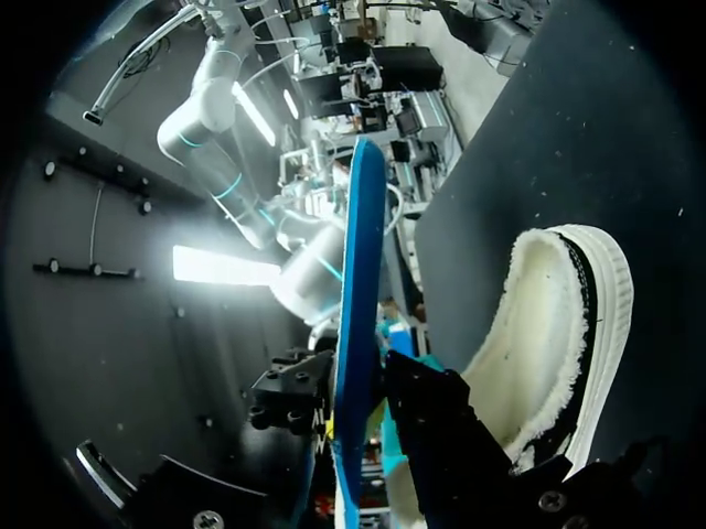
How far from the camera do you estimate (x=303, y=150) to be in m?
1.835

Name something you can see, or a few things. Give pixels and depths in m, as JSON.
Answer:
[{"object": "shoe", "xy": [552, 330], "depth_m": 0.105}, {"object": "insole", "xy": [359, 276], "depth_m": 0.076}]

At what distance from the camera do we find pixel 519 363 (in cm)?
12.8

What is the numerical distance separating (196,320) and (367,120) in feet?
10.998

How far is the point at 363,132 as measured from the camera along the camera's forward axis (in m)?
1.974

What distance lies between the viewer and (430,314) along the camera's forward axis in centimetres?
59.2

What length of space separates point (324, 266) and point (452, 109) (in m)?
1.871

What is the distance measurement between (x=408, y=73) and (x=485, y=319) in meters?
2.006

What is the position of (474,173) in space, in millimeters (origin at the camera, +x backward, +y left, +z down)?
(-227, -131, -112)

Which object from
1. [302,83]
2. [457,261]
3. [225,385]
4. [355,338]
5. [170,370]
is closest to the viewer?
[355,338]

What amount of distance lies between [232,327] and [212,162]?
11.616 ft

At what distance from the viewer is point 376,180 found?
0.075 m

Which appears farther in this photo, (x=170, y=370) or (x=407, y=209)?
(x=170, y=370)

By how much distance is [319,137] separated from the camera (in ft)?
5.450

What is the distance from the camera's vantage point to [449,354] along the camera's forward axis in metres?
0.445

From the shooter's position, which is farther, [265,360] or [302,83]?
[265,360]

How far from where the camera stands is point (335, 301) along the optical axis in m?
0.366

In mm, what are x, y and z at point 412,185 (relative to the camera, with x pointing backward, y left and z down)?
(-2894, -691, -1131)
